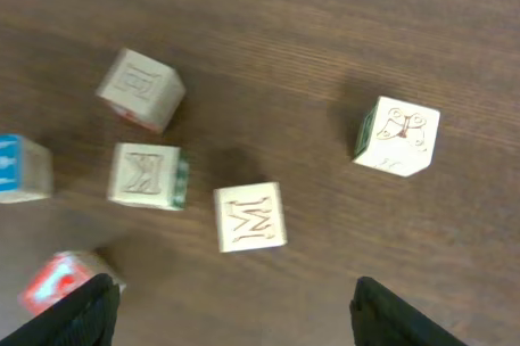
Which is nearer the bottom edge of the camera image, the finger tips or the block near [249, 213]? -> The finger tips are closer to the bottom edge than the block near [249, 213].
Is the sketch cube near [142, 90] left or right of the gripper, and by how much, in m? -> 0.048 m left, roughly.
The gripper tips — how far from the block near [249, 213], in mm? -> Estimated at 84 mm.
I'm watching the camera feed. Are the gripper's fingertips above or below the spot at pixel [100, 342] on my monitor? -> The gripper's fingertips appear above the spot at pixel [100, 342] in the shot.
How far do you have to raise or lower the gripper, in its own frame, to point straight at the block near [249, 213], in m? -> The gripper should go 0.027 m down.
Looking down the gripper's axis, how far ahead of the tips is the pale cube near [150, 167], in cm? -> Approximately 9.6 cm.
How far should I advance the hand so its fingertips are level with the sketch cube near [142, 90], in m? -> Roughly 0.122 m.
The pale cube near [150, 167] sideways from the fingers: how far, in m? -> 0.042 m left, roughly.
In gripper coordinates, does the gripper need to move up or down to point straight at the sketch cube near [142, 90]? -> Move up.
